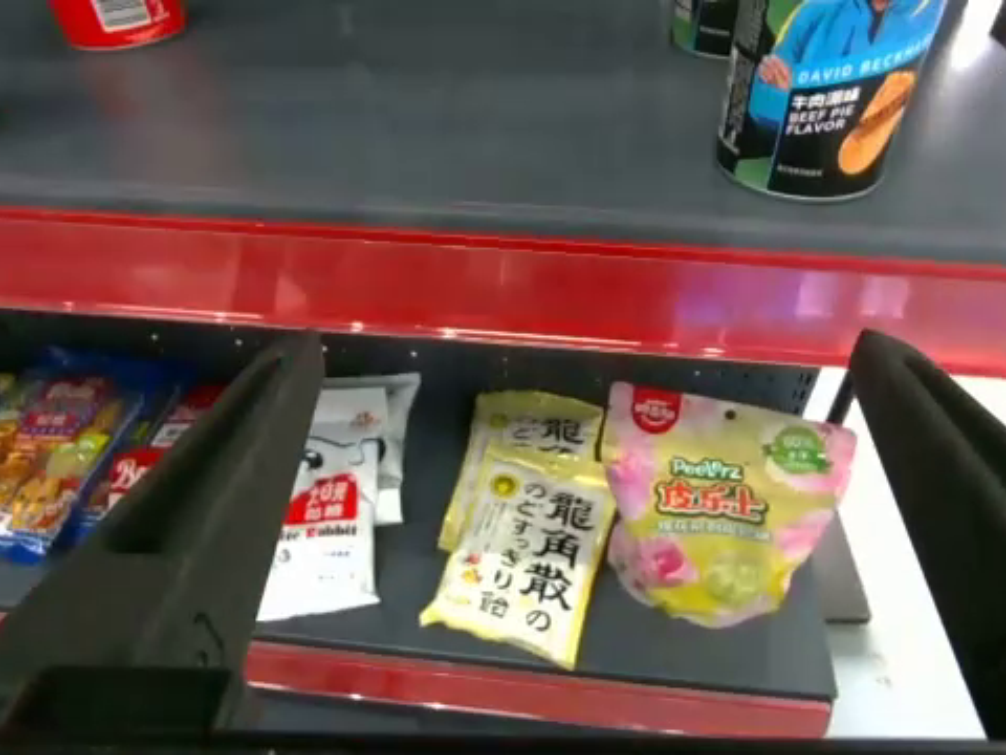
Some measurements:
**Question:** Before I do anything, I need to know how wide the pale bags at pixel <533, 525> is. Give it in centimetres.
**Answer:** About 12.1 cm.

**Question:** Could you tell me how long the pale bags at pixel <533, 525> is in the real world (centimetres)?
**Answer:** About 18.0 cm.

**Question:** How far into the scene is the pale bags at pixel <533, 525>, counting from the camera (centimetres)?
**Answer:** About 61.8 cm.

